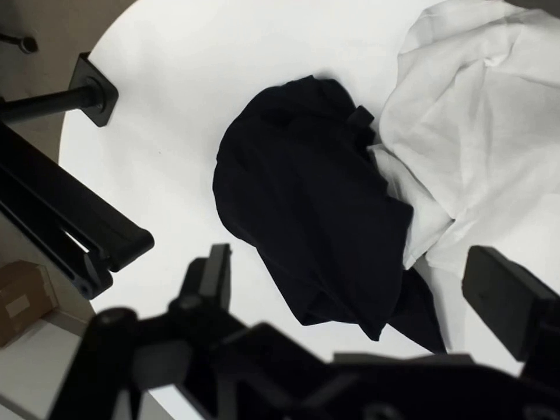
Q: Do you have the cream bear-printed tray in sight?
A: no
